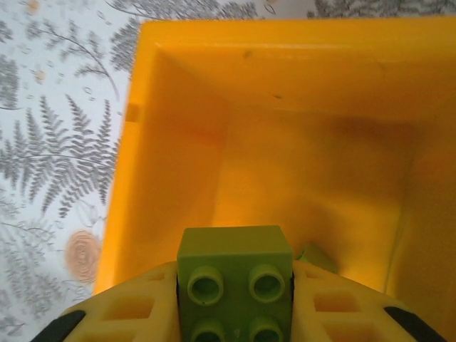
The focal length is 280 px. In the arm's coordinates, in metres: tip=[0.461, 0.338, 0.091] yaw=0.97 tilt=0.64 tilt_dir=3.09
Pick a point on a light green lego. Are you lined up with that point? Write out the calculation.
Light green lego: pixel (234, 263)
Spot straight below the gripper: (233, 276)
Error right in the image ≈ 0.009 m
Error up in the image ≈ 0.010 m
Image right, in the arm's axes = (cos(yaw), sin(yaw)) = (cos(0.97), sin(0.97)) = (0.565, 0.825)
Image up, in the arm's axes = (-sin(yaw), cos(yaw)) = (-0.825, 0.565)
Move = error right · image right + error up · image up = 0.009 · (0.565, 0.825) + 0.010 · (-0.825, 0.565) = (-0.003, 0.013) m
New position = tip + move = (0.461, 0.338) + (-0.003, 0.013) = (0.458, 0.351) m
Length of the move = √((-0.003)² + 0.013²) = 0.013 m
Lined up (within 0.02 m)? 0.013 < 0.02, so yes
